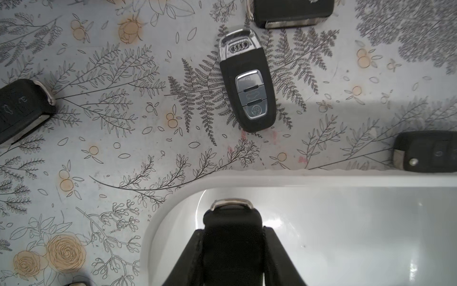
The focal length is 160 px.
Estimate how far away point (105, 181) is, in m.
0.154
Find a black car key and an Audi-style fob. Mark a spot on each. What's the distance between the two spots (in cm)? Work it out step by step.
Black car key: pixel (413, 155), depth ≈ 13.7 cm
Audi-style fob: pixel (245, 69), depth ≈ 13.2 cm
Offset across the image ≈ 15.8 cm
Depth offset = 13.7 − 13.2 = 0.5 cm
Distance = √(offset across the image² + depth offset²) = √(15.8² + 0.5²) = 15.8 cm
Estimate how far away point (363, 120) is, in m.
0.150
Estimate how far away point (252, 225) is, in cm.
8.0
